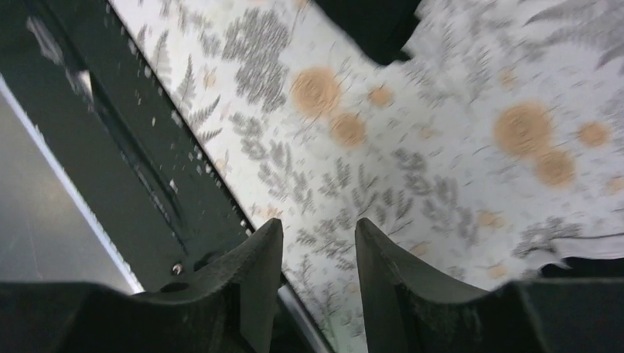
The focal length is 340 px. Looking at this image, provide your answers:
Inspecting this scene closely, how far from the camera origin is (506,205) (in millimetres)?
275

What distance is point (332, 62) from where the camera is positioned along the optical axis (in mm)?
281

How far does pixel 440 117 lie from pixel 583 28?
12.7 centimetres

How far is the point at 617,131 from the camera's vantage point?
0.854 feet

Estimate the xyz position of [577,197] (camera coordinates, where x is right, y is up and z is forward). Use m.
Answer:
(0.220, -0.017, 0.268)

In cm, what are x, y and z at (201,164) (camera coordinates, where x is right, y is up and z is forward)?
(-9.9, 1.1, 30.2)

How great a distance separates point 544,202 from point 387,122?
0.483 ft

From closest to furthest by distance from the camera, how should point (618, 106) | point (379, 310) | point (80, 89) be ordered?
point (379, 310) < point (618, 106) < point (80, 89)

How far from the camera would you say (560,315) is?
3.0cm

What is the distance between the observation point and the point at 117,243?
0.315m

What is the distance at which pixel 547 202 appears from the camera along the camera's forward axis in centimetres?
27.1

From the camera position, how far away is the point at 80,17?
0.301 metres

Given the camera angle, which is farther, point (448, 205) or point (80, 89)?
point (80, 89)

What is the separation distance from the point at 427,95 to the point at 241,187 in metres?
0.178

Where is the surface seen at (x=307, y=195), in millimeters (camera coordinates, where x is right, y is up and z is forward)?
(-4, -17, 294)

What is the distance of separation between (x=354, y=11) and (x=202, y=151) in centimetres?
17.5

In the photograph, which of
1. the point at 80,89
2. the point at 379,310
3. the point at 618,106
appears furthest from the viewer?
the point at 80,89

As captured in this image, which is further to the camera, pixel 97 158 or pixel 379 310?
pixel 97 158

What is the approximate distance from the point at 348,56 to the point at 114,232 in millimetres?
266

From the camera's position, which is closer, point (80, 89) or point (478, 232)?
point (478, 232)

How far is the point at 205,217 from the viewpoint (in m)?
0.305

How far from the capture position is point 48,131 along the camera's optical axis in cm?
31.2

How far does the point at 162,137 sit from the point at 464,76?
0.866 ft
